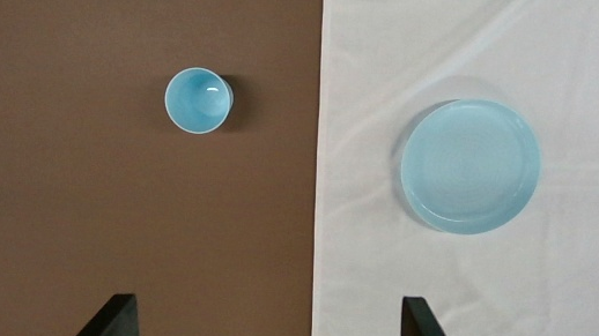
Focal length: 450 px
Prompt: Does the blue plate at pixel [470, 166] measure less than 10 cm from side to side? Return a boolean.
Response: false

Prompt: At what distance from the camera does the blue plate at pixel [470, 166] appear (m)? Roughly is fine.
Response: 0.61 m

